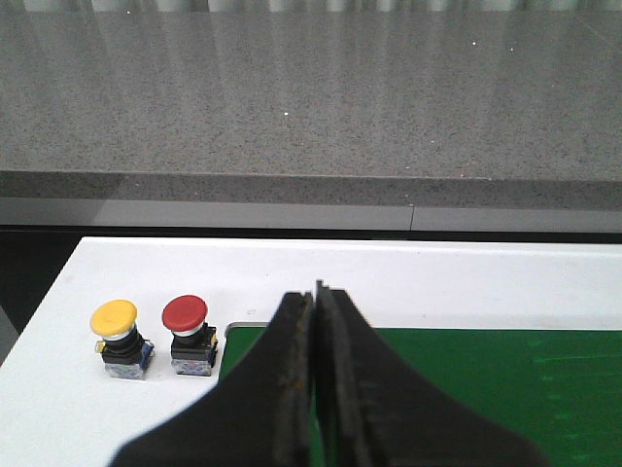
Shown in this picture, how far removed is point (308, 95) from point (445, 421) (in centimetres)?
66.7

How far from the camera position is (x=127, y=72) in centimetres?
78.1

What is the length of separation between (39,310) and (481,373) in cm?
44.8

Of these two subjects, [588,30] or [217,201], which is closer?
[217,201]

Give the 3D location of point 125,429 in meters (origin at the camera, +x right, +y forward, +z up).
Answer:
(-0.160, 0.412, -0.186)

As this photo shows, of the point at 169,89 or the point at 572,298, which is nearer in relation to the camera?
the point at 572,298

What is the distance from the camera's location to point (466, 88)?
70.9cm

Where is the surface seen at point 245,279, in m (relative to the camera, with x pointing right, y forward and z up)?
(-0.076, 0.546, -0.078)

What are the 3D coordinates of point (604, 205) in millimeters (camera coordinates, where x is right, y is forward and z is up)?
(329, 542, 7)

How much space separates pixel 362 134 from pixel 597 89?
370 millimetres

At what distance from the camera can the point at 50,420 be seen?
0.418 metres

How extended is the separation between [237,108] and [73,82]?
11.31 inches

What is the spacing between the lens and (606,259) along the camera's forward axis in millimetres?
560

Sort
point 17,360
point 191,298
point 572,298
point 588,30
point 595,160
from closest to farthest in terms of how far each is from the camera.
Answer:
point 191,298, point 17,360, point 572,298, point 595,160, point 588,30

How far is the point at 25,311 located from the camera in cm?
72.2

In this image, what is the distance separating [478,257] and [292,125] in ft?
0.937

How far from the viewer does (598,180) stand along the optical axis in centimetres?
52.0

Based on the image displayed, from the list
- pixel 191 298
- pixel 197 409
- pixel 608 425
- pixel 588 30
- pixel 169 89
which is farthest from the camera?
pixel 588 30

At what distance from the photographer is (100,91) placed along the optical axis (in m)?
0.721

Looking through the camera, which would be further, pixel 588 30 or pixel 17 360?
pixel 588 30

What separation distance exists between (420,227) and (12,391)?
0.458 metres

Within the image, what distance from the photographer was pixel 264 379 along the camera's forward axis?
0.078 m

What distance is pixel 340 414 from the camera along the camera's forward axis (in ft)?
0.249
